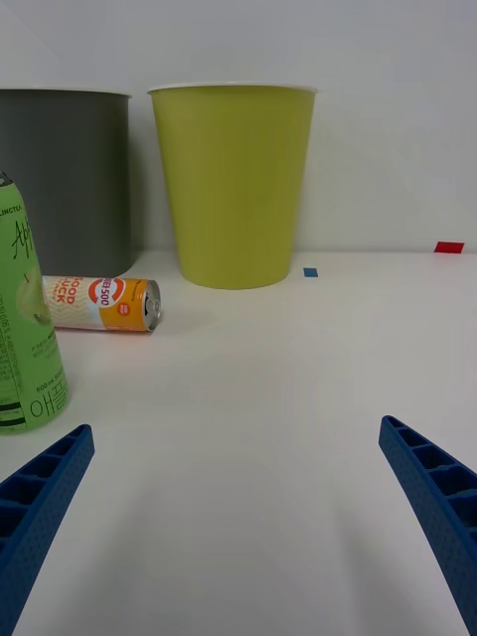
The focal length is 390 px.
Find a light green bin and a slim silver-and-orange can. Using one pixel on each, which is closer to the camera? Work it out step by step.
Light green bin: at (235, 185), depth ≈ 44.0 cm
Slim silver-and-orange can: at (101, 304), depth ≈ 37.4 cm
Depths: 37.4 < 44.0
Closer to the camera: slim silver-and-orange can
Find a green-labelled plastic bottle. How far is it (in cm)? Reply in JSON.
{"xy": [26, 328], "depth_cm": 24.4}
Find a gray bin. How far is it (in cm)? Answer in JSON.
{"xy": [66, 185], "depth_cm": 45.7}
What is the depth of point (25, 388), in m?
0.254
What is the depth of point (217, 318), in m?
0.430
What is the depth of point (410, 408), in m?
0.292
